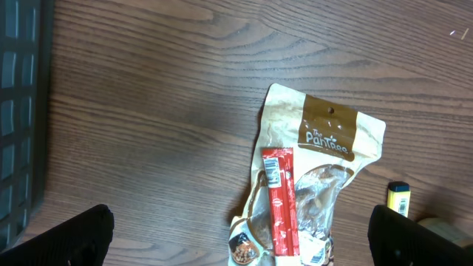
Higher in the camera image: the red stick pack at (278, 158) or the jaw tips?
The red stick pack at (278, 158) is higher in the camera image.

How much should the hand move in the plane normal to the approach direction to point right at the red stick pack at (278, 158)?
Go 45 millimetres to the right and 67 millimetres down.

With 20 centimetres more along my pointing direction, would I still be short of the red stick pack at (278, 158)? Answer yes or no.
no

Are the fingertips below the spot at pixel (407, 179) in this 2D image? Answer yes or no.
Yes.

